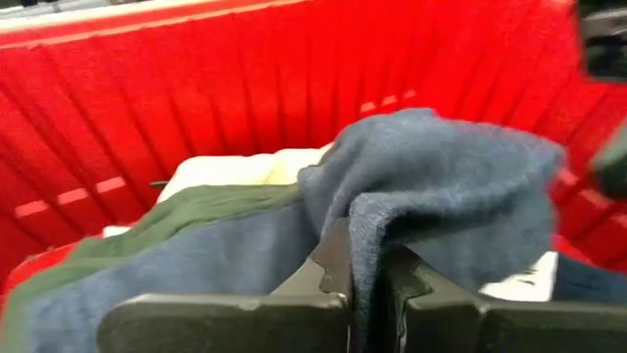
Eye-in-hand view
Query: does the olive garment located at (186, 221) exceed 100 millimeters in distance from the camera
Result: Yes
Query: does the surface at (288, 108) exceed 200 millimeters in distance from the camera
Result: Yes
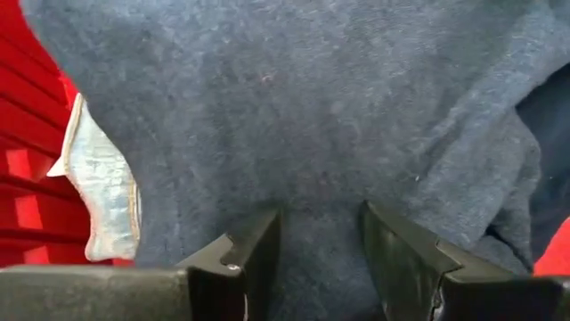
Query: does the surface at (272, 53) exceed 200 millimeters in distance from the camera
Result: No
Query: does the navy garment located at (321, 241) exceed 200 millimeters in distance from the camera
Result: No
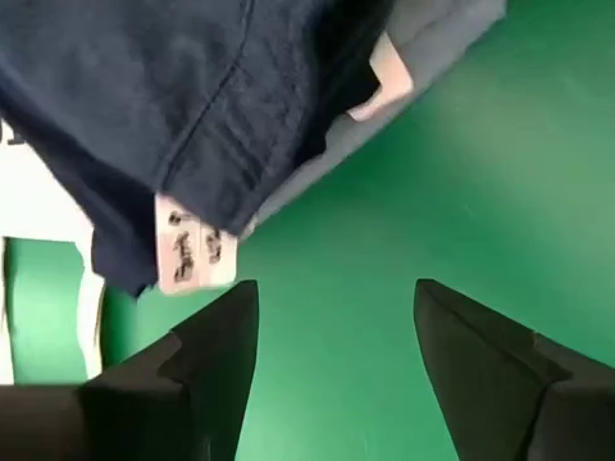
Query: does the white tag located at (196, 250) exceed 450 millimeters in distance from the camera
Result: No
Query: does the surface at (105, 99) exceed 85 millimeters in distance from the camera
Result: Yes
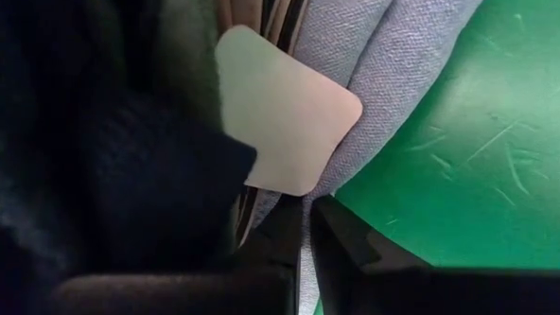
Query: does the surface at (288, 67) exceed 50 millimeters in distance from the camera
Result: Yes
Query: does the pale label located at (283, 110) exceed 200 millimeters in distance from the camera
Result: No
